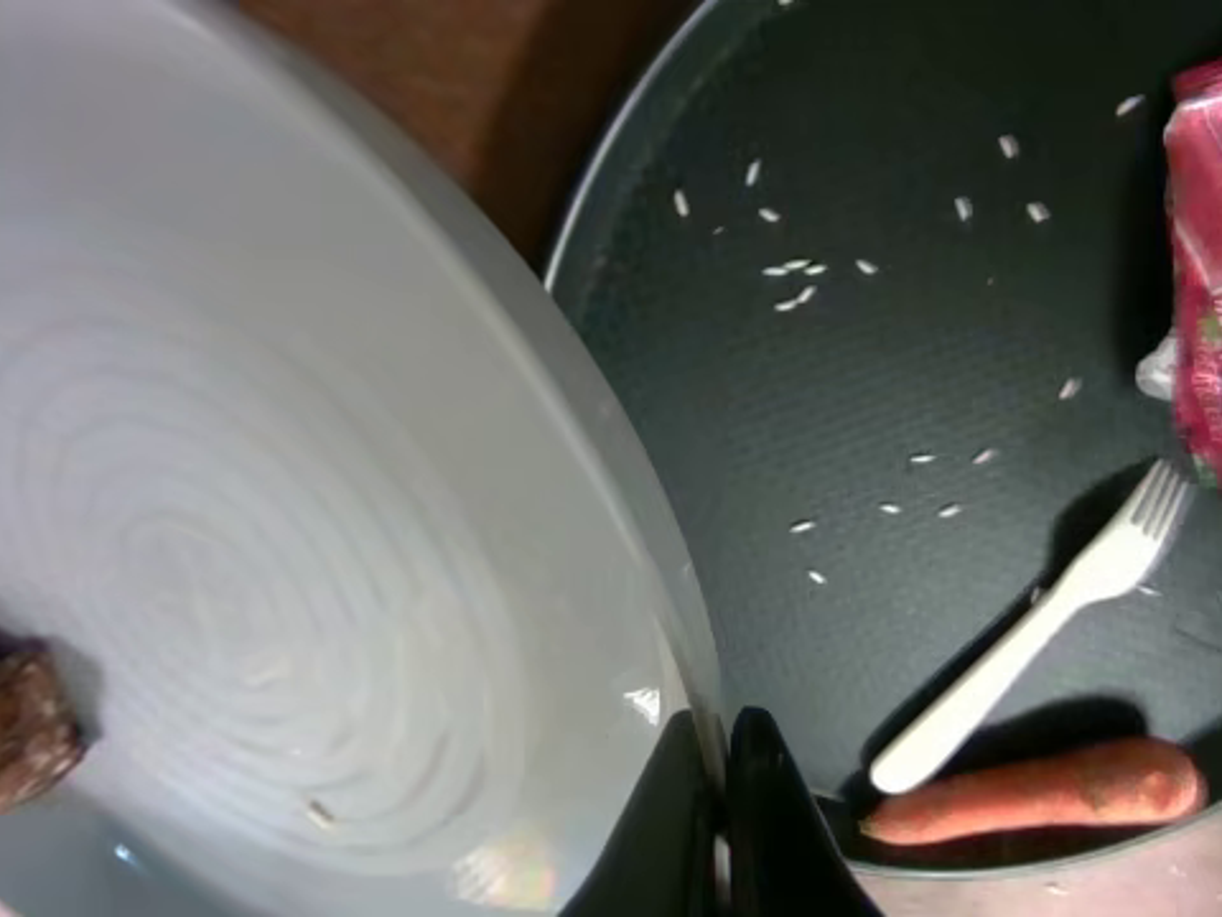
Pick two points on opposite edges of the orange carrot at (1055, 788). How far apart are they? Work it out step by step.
True span ≈ 12.0 cm
Opposite edges: (885, 804), (1199, 776)
Span in the image = √((1199 − 885)² + (804 − 776)²) = 315 px
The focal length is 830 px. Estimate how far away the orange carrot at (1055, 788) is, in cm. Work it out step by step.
Distance from the camera = focal length × true span / span in the image = 830 × 12.0 / 315 = 31.6 cm
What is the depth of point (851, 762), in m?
0.319
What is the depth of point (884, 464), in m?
0.272
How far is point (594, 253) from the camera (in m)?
0.234
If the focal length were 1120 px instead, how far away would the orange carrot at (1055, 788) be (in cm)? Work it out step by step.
Distance from the camera = focal length × true span / span in the image = 1120 × 12.0 / 315 = 42.7 cm
